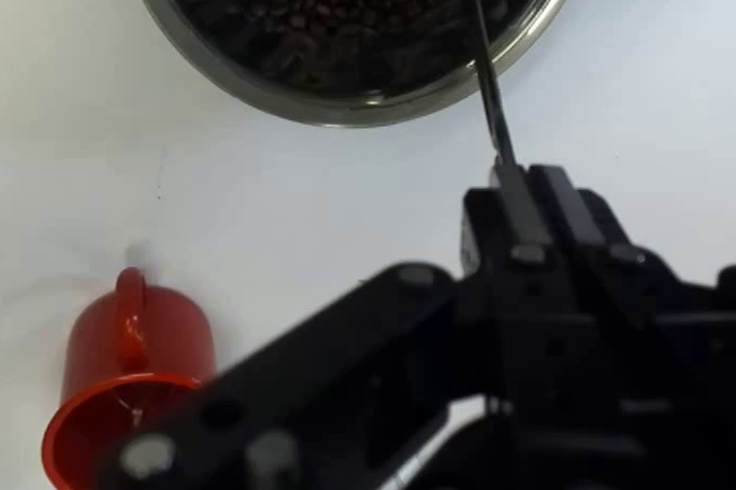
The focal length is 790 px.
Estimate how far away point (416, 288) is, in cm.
11.7
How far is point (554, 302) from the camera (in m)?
0.117
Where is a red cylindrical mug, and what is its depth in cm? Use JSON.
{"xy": [140, 348], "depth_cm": 37.9}
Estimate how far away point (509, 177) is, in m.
0.165
